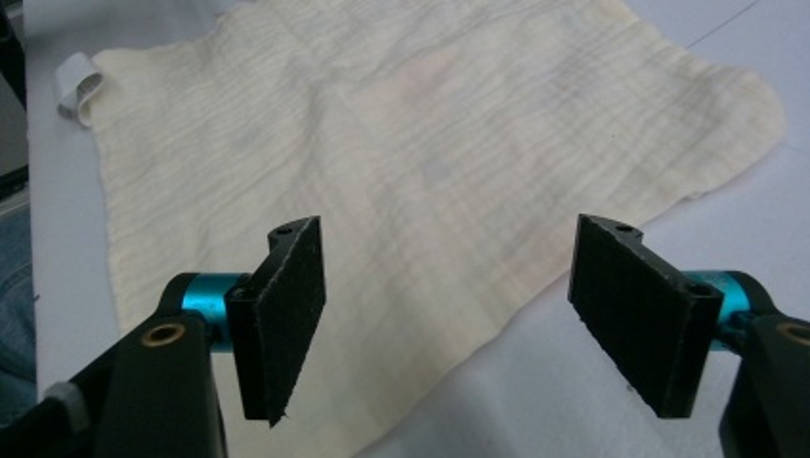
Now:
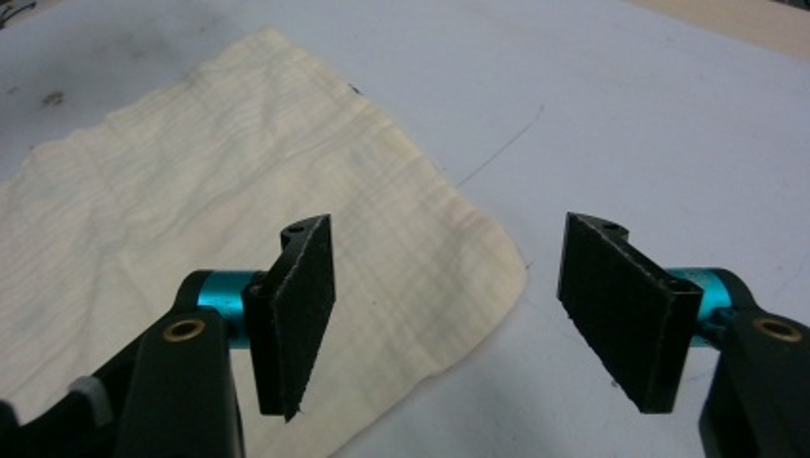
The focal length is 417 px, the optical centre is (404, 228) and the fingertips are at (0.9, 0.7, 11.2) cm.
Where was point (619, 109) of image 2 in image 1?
out of view
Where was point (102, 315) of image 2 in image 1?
[330, 128]
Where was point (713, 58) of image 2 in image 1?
out of view
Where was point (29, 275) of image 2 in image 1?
[238, 106]
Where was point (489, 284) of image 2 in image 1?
[753, 118]
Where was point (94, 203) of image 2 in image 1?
[292, 53]
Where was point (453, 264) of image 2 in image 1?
[705, 102]
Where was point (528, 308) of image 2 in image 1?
[788, 151]
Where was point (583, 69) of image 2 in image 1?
out of view
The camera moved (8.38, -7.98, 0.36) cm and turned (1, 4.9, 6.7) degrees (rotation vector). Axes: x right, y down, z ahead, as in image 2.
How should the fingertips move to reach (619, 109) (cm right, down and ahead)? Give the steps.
Same point in image 1: out of view, so can't triangulate
Depth: about 22.2 cm
Right of the camera: about 11.6 cm
Down from the camera: about -6.4 cm
From the fingertips = (right, down, depth) - fingertips = (11.6, -6.4, 22.2) - (0.9, 0.7, 11.2) = (10.7, -7.1, 11.0) cm
If I closed now, would that point be between the fingertips? no
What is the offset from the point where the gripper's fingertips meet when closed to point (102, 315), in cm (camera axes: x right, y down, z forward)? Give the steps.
Same point in image 1: (330, 128)
Lens distortion: small
Without the rotation = (330, 128) rotated by (-1, -4.9, -6.7) degrees = (282, 145)
Disparity in x = 282 - 102 = 180 px
Pixels from centre = 282 - 404 = -122 px
Depth = (focal length * move right - pixels from centre * move ahead) / disparity = (417 * 8.38 - (-122) * 0.36) / 180 = (3494.46 - (-43.92)) / 180 = 3538.38 / 180 = 19.7 cm
Right of the camera: about -14.5 cm
Down from the camera: about 4.2 cm
From the fingertips = (right, down, depth) - fingertips = (-14.5, 4.2, 19.7) - (0.9, 0.7, 11.2) = (-15.4, 3.5, 8.5) cm
If I closed now, would that point be between the fingertips? no
